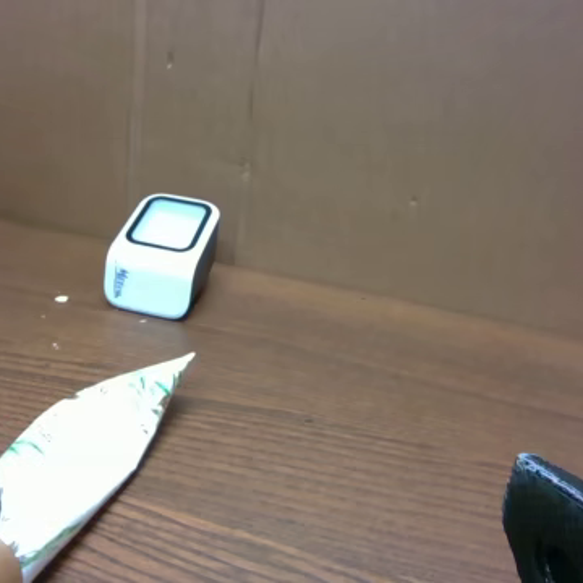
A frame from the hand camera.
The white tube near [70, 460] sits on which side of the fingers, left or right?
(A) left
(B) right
A

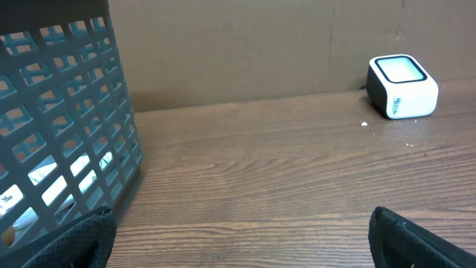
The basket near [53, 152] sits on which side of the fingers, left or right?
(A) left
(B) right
A

